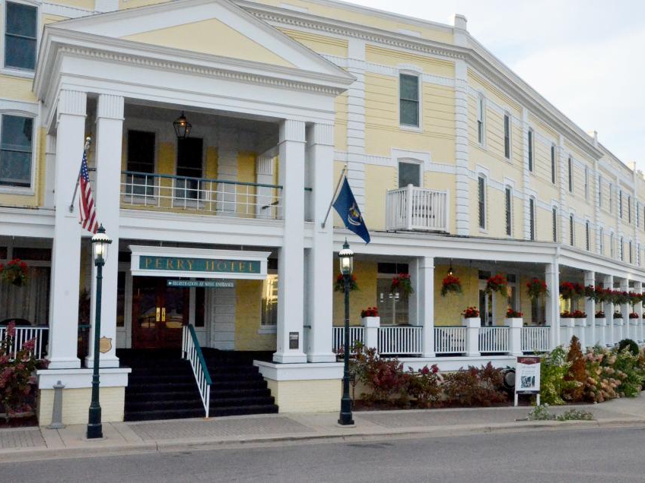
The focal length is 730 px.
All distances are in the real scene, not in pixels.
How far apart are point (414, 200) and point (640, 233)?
32.3 meters

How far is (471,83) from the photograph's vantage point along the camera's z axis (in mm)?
25379

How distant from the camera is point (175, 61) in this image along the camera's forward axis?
52.9ft

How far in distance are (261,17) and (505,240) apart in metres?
9.51

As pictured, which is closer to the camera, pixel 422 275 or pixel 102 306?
pixel 102 306

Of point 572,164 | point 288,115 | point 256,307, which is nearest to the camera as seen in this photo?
point 288,115

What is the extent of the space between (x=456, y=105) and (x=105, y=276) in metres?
13.8

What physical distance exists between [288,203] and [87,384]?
20.1 ft

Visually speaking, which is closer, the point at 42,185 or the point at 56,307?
the point at 56,307

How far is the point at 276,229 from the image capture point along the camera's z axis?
57.2ft

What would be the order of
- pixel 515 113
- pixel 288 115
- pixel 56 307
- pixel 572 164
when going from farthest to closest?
pixel 572 164 > pixel 515 113 > pixel 288 115 > pixel 56 307

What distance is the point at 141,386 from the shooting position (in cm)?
1591

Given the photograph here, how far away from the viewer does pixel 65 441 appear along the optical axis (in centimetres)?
1285

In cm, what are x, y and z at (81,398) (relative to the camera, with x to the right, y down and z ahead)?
(-483, 315, 1468)

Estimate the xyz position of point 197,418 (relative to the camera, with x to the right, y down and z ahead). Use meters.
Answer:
(-2.66, 3.76, 15.57)

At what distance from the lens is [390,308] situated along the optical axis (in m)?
23.4

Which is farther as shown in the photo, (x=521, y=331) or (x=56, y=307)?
(x=521, y=331)

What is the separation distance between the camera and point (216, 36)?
16846mm

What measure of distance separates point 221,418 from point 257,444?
7.68 feet

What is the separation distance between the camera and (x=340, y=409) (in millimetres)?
17194

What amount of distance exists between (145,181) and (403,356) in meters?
8.27

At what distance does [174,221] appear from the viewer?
16.3 metres

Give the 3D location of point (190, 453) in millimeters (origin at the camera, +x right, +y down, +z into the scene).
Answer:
(-2276, 3653, 12637)
